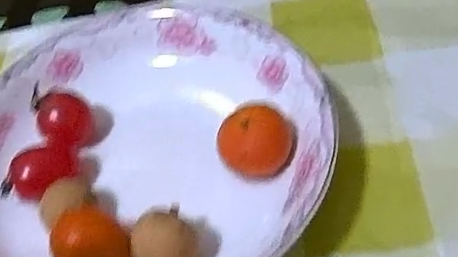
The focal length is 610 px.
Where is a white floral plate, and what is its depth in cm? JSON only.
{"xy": [163, 74], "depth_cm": 31.0}
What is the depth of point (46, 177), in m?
0.271
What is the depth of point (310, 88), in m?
0.256
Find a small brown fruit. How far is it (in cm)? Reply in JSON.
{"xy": [163, 242], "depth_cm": 23.0}
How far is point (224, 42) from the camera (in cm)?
29.6
